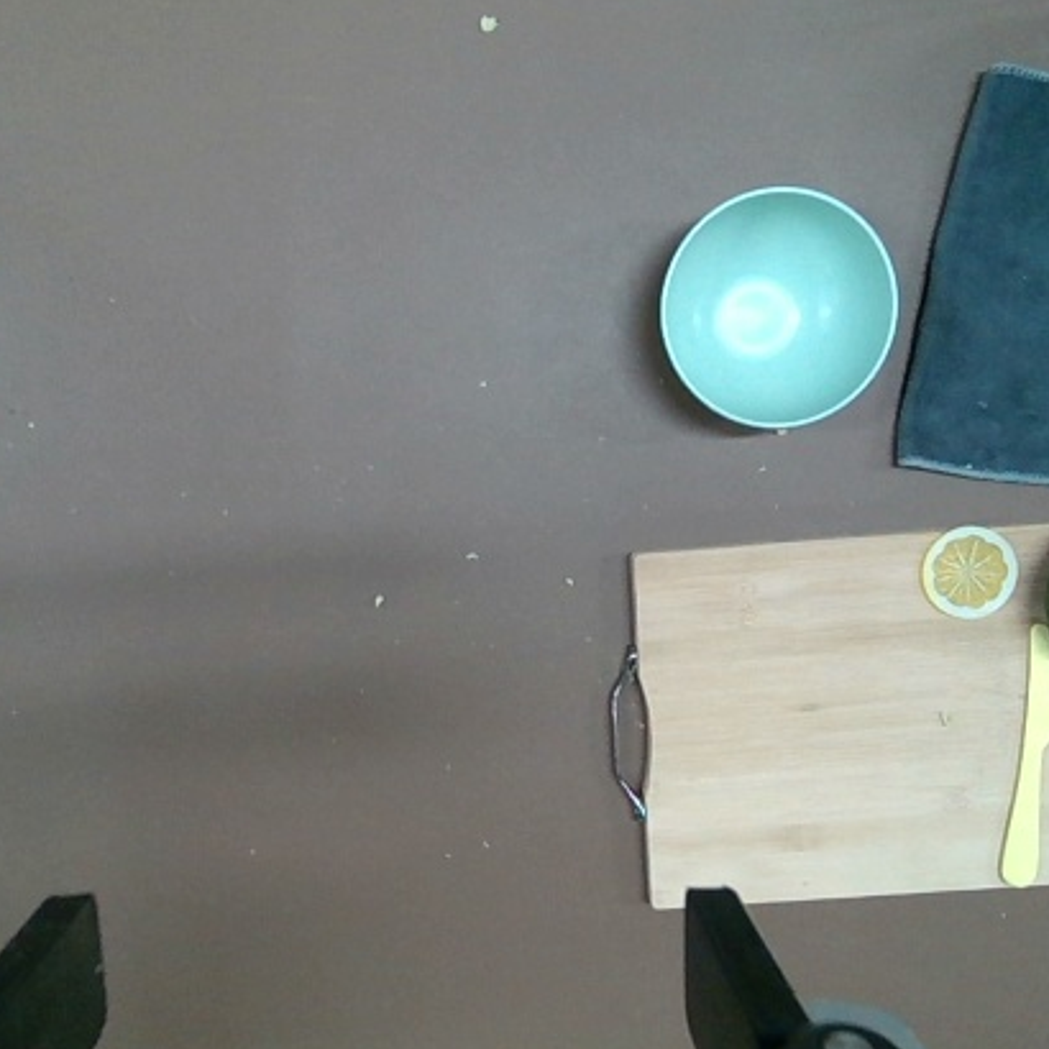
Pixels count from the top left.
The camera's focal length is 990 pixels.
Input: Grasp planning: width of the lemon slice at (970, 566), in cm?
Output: Somewhere near 5.9 cm.
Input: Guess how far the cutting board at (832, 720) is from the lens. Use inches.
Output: Its depth is about 24.6 in.
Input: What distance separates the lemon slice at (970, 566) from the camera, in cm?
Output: The camera is 60.9 cm from the lemon slice at (970, 566).
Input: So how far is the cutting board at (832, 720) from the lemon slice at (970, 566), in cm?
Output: Around 12.7 cm, point to point.
